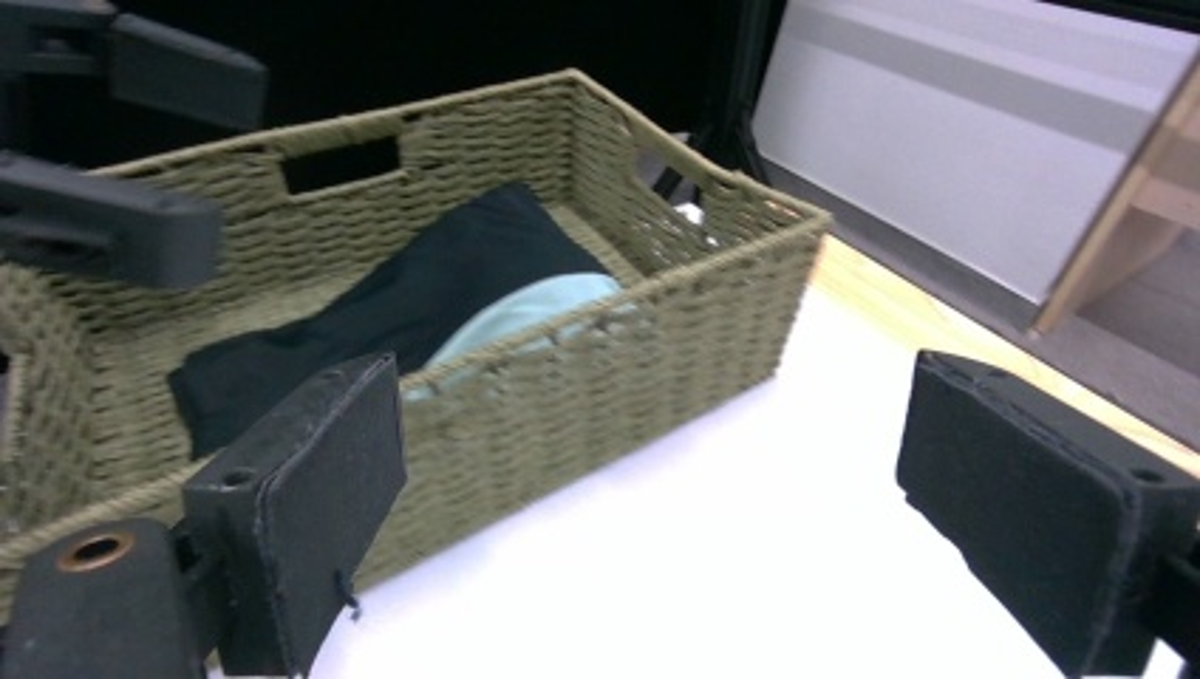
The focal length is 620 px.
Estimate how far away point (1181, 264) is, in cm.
151.5
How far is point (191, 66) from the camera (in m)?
0.197
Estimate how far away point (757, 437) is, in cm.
35.9
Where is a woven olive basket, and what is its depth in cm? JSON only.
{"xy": [530, 414], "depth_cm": 27.7}
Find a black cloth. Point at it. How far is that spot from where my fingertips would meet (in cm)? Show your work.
Where the fingertips would meet: at (647, 374), depth ~ 11.2 cm
Black cloth: at (493, 247), depth ~ 36.6 cm
Forward = object depth - fingertip depth = 36.6 - 11.2 = 25.4 cm
Right of the fingertips ~ -7.1 cm
Down from the fingertips ~ -6.1 cm
Total distance = sqrt(forward**2 + right**2 + down**2) = sqrt(25.4**2 + (-7.1)**2 + (-6.1)**2) = 27.1 cm
